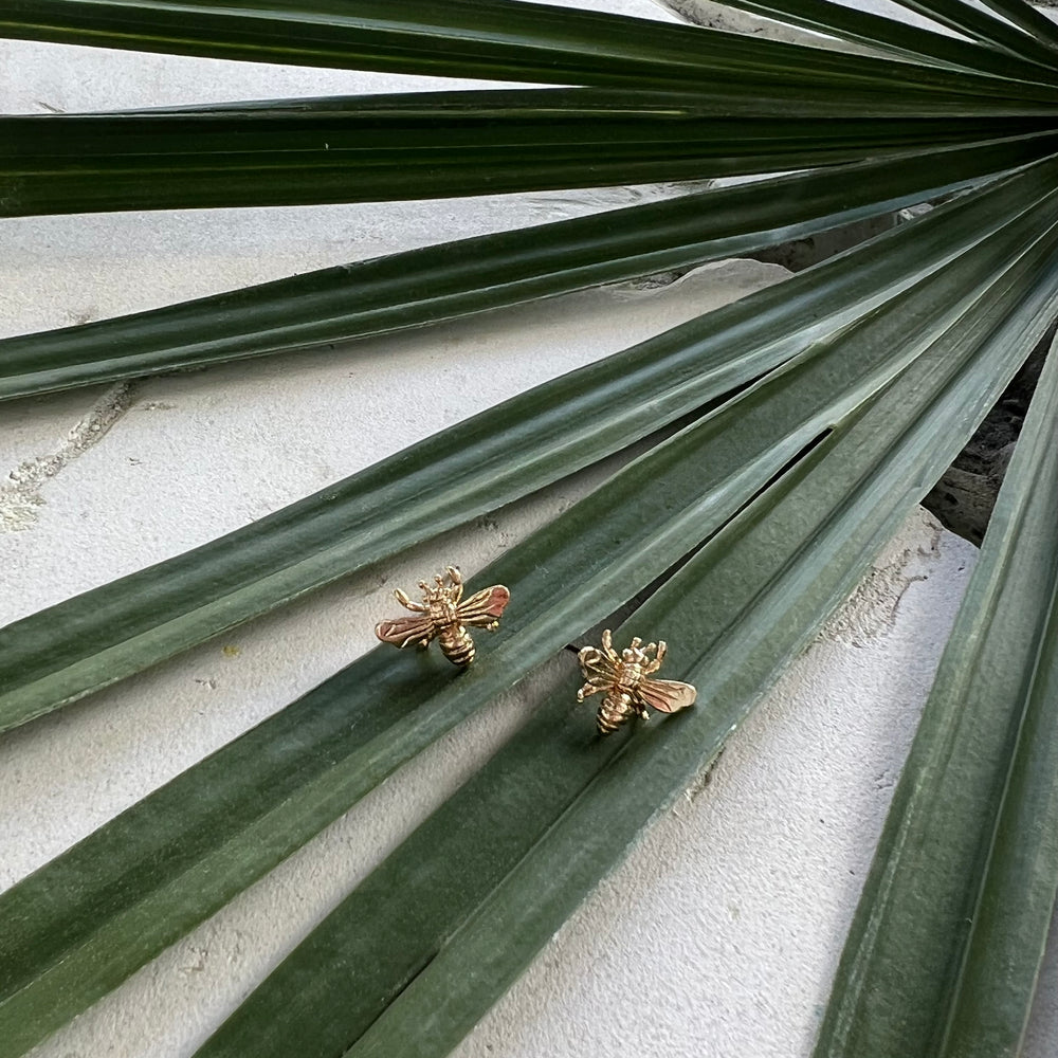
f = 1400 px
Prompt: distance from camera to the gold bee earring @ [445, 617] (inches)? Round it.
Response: 5

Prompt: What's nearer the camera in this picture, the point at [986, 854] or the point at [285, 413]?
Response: point at [986, 854]

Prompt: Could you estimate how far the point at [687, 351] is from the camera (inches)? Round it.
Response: 6

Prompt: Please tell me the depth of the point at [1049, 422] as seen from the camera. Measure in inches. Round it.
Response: 6

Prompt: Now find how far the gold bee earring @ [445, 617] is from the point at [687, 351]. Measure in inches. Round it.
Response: 2

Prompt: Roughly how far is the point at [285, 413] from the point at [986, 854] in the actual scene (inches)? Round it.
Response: 3

